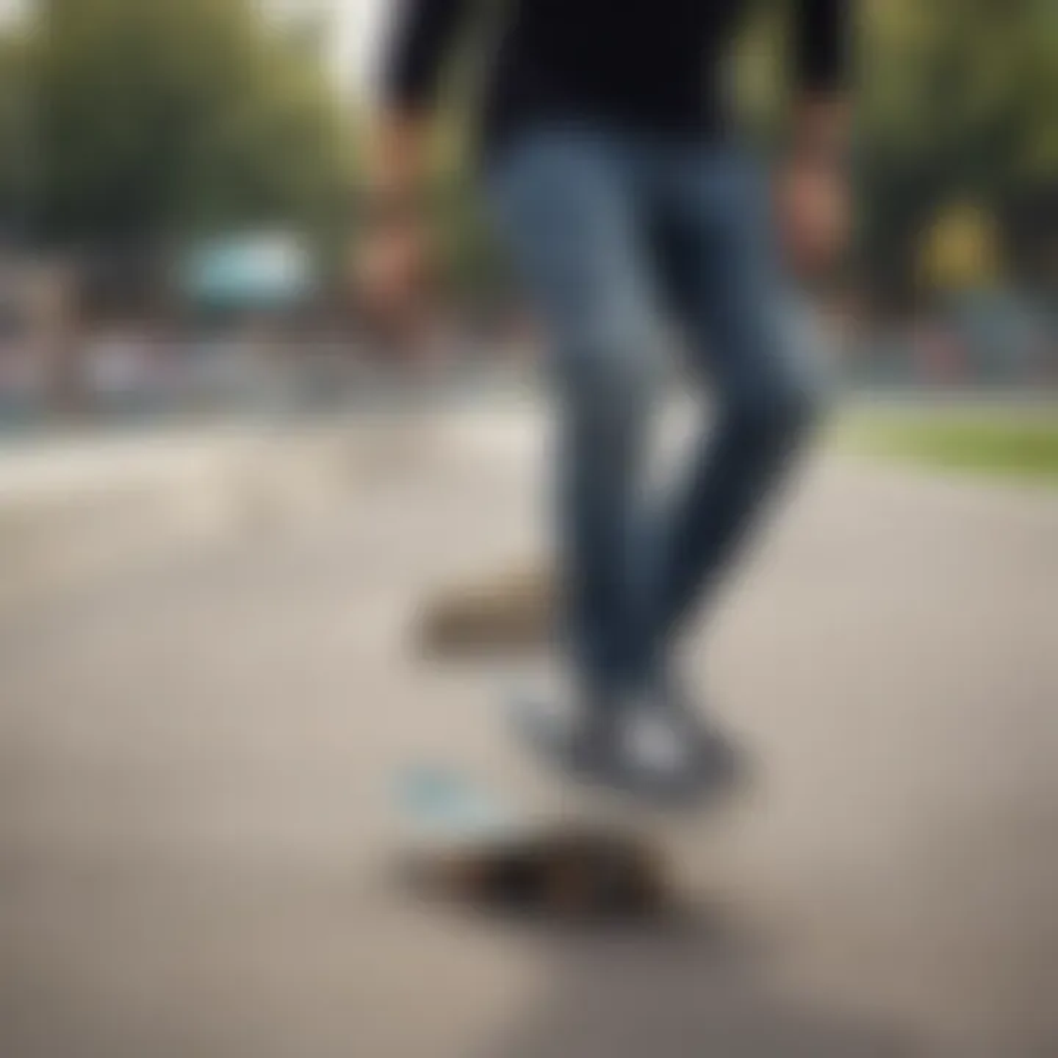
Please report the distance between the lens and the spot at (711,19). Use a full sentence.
The distance from the camera to the spot at (711,19) is 3.66 m.
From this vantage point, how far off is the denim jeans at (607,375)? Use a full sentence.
The picture puts the denim jeans at (607,375) at a depth of 3.71 m.
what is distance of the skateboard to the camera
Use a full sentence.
From the viewpoint of this photo, the skateboard is 3.86 m away.
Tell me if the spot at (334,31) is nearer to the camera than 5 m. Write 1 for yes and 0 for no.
1
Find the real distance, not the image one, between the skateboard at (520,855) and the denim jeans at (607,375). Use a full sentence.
The direct distance between the skateboard at (520,855) and the denim jeans at (607,375) works out to 0.74 m.
